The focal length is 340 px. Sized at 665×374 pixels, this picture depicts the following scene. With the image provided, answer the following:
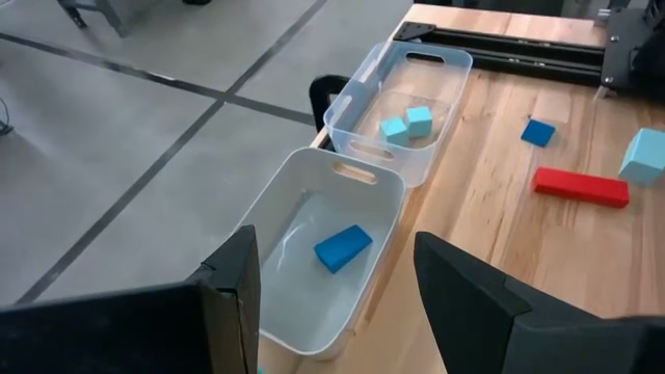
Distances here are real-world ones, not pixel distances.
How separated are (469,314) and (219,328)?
0.176 ft

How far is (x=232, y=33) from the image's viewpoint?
8.231 ft

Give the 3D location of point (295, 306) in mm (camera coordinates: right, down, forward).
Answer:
(-41, 124, 356)

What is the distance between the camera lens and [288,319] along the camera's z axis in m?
0.350

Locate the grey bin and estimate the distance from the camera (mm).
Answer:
(280, 217), 396 mm

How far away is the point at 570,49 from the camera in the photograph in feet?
1.673

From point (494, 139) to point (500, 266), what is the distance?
0.607 feet

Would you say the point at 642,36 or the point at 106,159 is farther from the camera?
the point at 106,159

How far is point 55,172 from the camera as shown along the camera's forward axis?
72.29 inches

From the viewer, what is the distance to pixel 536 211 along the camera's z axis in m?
0.383

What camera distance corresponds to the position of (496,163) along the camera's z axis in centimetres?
43.0

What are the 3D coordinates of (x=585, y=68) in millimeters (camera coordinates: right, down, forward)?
(372, -181, 493)

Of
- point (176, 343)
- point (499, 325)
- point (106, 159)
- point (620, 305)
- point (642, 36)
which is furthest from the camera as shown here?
point (106, 159)

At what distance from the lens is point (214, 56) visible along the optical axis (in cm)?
235.0

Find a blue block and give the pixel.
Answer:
(343, 247)

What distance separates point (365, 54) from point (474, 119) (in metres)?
1.752

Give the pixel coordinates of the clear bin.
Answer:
(445,63)

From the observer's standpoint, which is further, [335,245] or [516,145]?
[516,145]

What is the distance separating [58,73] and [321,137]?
9.723ft

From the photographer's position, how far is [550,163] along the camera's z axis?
1.374 feet
